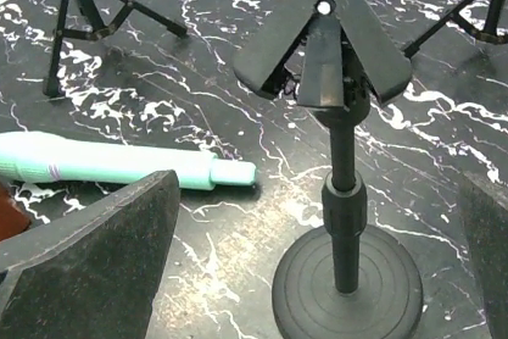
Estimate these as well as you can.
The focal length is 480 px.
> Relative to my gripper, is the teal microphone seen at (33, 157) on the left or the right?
left
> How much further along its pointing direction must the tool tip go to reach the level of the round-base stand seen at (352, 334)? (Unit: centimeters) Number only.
1.7
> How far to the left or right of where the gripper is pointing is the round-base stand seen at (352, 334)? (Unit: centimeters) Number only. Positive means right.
2.2
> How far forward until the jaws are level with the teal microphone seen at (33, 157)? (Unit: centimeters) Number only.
15.4
